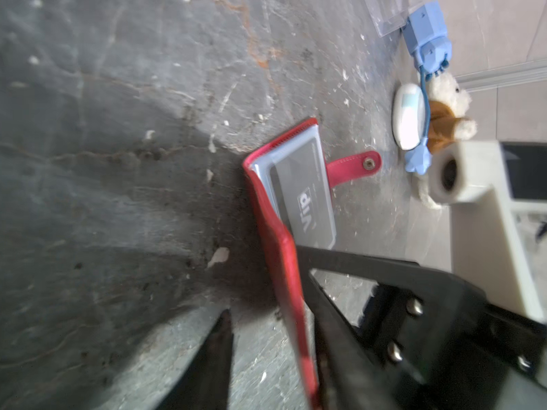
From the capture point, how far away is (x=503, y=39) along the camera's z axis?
51.5cm

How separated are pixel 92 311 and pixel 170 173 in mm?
51

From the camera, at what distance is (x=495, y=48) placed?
538 millimetres

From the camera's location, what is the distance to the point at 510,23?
0.483 meters

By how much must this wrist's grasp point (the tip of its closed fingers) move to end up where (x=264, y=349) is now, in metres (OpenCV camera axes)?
(-0.006, 0.040, 0.055)

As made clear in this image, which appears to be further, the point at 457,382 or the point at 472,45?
the point at 472,45

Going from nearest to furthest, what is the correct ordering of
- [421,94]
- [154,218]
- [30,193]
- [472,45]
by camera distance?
[30,193], [154,218], [421,94], [472,45]

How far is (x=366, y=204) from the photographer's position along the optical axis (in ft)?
1.015

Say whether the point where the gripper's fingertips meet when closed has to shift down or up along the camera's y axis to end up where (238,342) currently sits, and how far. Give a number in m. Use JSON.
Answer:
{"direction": "down", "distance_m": 0.025}

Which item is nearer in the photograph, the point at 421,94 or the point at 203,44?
the point at 203,44

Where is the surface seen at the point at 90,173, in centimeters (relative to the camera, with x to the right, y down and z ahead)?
(-5.9, -0.9, 7.4)

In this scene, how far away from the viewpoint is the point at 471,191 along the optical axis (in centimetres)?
11.7

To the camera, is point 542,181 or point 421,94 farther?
point 421,94

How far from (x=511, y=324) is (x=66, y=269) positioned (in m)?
0.160

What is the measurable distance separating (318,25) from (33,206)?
8.07 inches

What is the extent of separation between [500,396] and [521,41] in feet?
2.548

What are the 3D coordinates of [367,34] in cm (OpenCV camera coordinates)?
(11.5, -19.5, 27.1)

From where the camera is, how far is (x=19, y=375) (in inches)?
2.59

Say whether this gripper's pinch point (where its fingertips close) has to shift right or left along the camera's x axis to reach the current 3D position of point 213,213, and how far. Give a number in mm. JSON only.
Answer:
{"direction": "left", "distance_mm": 29}

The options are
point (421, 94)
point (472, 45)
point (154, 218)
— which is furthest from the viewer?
point (472, 45)

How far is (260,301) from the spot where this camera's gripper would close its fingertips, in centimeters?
5.0

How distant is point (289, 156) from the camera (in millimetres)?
155

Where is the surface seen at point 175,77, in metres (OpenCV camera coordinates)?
(-0.040, -0.049, 0.092)

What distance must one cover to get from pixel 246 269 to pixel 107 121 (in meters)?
0.092

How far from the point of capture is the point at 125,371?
0.287 ft

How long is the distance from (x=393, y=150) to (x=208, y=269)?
42.3 cm

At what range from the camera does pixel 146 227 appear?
0.089 metres
